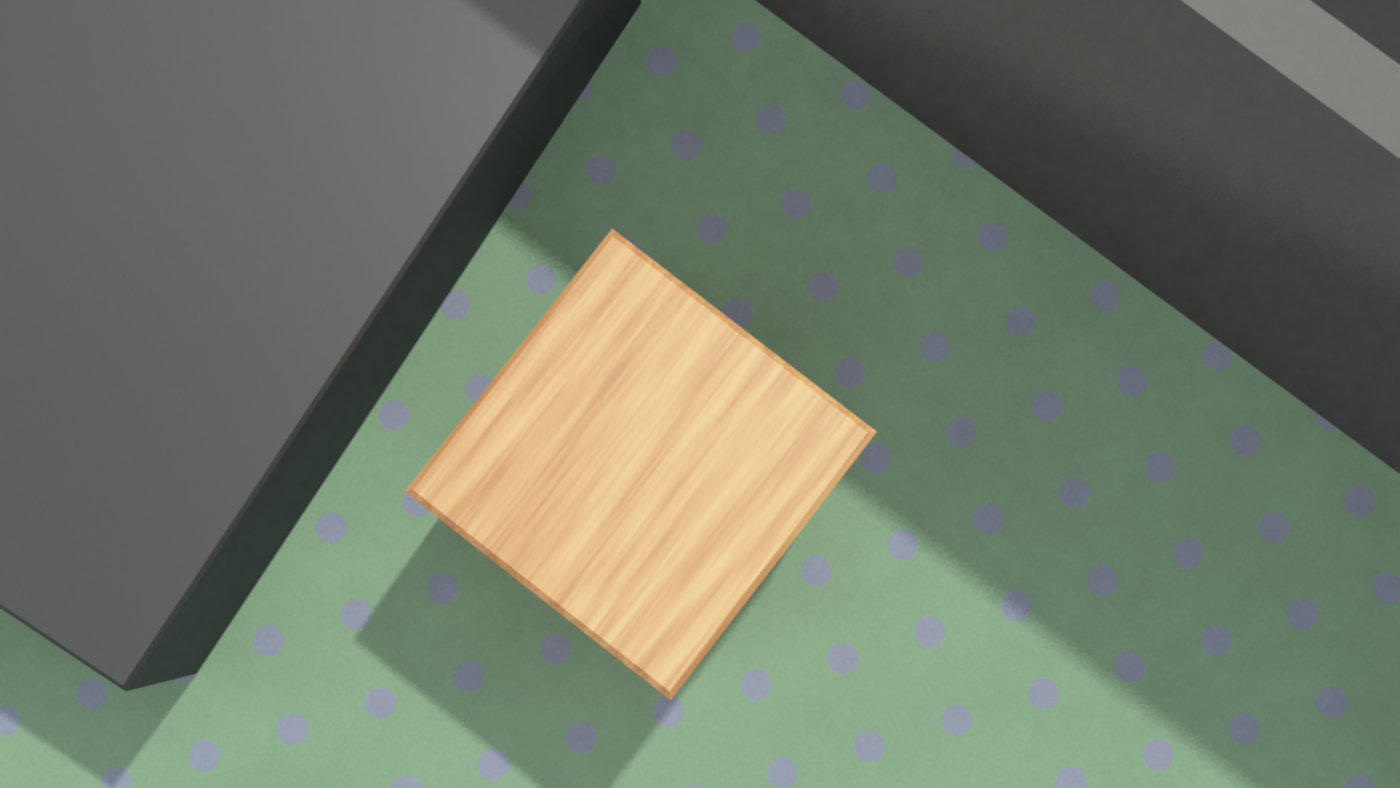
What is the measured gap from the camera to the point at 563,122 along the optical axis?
0.35m

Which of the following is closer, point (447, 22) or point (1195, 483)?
point (447, 22)

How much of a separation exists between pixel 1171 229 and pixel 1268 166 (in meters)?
0.05

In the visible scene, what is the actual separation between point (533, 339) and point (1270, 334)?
0.446 feet

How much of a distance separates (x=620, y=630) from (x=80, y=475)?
97 mm

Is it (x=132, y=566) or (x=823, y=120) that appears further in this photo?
(x=823, y=120)

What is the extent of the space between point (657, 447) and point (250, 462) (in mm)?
71

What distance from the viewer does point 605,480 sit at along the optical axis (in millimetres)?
285

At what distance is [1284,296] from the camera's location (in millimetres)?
297

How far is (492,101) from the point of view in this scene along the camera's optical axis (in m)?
0.30

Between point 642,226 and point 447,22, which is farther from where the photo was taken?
point 642,226

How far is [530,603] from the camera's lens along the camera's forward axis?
0.34 meters

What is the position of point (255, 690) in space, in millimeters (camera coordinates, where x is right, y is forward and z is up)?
(-86, 336, -57)

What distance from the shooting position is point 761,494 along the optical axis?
0.934ft

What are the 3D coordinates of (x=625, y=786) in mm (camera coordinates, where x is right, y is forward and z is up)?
(-14, 335, -76)

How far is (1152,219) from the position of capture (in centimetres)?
30.7

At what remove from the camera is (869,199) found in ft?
1.13
